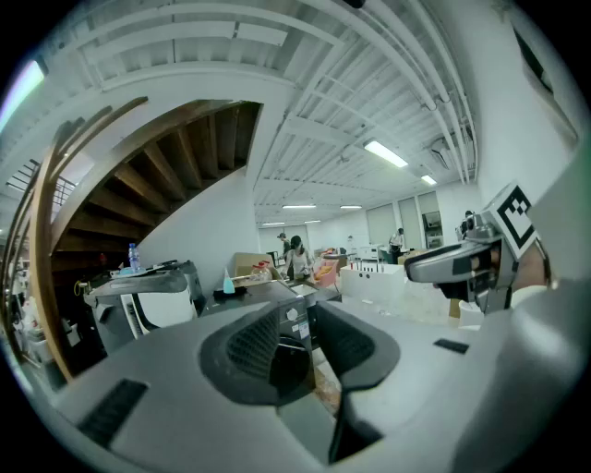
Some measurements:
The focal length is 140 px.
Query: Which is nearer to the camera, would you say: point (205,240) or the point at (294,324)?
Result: The point at (294,324)
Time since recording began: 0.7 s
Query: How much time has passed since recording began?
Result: 0.7 s
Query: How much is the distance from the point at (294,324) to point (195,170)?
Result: 1.78 metres
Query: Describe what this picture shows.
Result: A fisheye view over a dark gripper shows a bright indoor workspace with a staircase on the left, people in the background, and a black-and-white square marker on the right.
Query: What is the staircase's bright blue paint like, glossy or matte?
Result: The staircase isn't bright blue; it is brown.
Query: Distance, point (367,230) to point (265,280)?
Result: 5.56 metres
